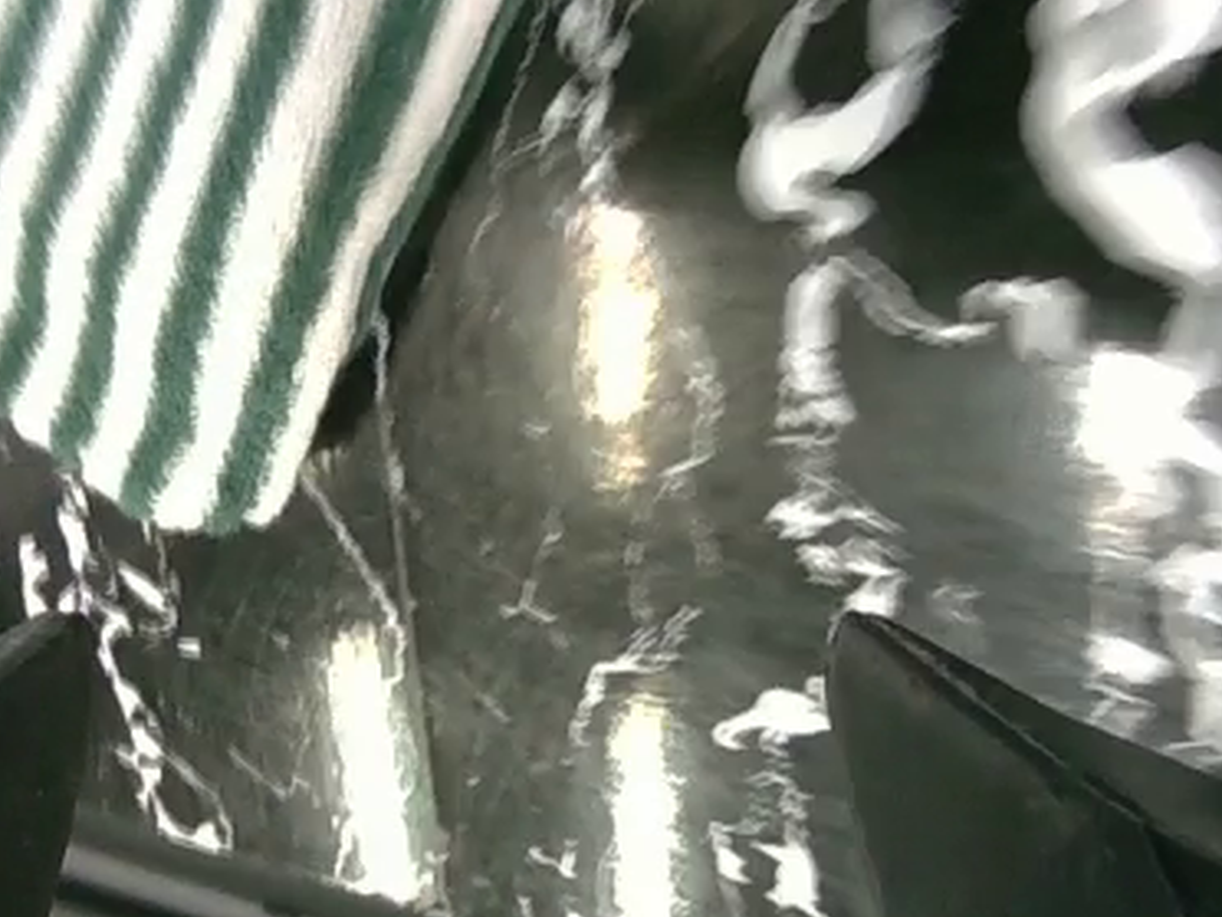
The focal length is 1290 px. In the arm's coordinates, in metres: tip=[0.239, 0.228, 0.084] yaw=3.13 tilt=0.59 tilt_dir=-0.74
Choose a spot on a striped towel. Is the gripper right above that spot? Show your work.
Striped towel: pixel (70, 8)
Spot straight below the gripper: (674, 398)
Offset right in the picture ~ -0.094 m
Offset up in the picture ~ 0.059 m
Picture right, in the arm's axes = (cos(yaw), sin(yaw)) = (cos(3.13), sin(3.13)) = (-1.000, 0.012)
Picture up, in the arm's axes = (-sin(yaw), cos(yaw)) = (-0.012, -1.000)
Move = offset right * picture right + offset up * picture up = -0.094 * (-1.000, 0.012) + 0.059 * (-0.012, -1.000) = (0.093, -0.060) m
Goal = tip + move = (0.239, 0.228) + (0.093, -0.060) = (0.332, 0.168) m
Length of the move = sqrt(0.093**2 + (-0.060)**2) = 0.111 m
Lined up (within 0.02 m)? 0.111 >= 0.02, so no
